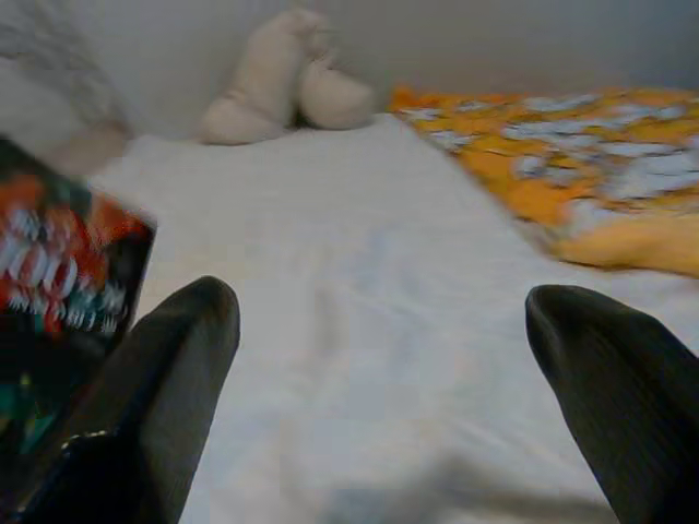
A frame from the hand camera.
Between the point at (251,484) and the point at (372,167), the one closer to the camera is the point at (251,484).
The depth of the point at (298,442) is 12.3 in.
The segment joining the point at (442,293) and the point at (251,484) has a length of 10.0 in.
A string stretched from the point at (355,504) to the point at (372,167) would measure 26.2 in.
